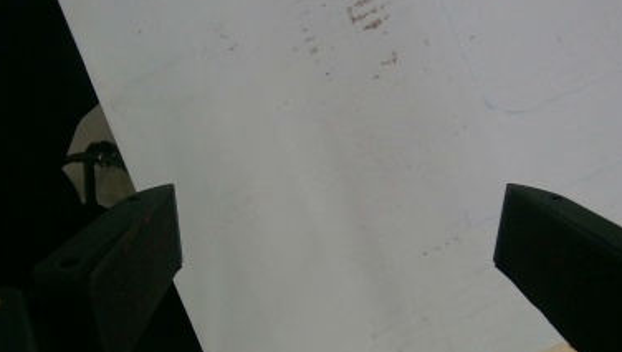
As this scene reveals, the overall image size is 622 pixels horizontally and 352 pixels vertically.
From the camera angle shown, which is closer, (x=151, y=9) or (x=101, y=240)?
(x=101, y=240)

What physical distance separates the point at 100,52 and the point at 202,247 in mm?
188

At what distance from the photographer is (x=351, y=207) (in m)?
0.305

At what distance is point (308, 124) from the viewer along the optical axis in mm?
304

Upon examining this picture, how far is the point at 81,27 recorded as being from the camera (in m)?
0.302

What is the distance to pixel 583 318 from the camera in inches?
2.93

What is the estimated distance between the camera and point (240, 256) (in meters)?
0.304

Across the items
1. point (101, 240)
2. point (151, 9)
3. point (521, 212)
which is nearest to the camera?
point (101, 240)

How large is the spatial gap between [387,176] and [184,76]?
0.628 ft

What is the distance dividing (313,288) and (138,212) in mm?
246

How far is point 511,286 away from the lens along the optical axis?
307mm

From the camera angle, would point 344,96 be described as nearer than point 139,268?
No

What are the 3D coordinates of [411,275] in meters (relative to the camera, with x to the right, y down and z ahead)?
(0.085, 0.084, 0.306)

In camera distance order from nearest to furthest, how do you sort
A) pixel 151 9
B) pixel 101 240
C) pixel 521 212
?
pixel 101 240
pixel 521 212
pixel 151 9

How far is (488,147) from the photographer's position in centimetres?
30.7

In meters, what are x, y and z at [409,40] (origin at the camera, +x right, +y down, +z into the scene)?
(0.083, -0.115, 0.305)

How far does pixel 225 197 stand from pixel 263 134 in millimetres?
62

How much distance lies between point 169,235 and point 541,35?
0.345 m

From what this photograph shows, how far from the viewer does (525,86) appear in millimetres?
307

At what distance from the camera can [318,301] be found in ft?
1.000

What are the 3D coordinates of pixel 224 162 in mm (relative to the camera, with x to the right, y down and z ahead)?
(-73, -11, 303)

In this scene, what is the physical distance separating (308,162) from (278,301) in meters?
0.121

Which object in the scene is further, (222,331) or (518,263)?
(222,331)
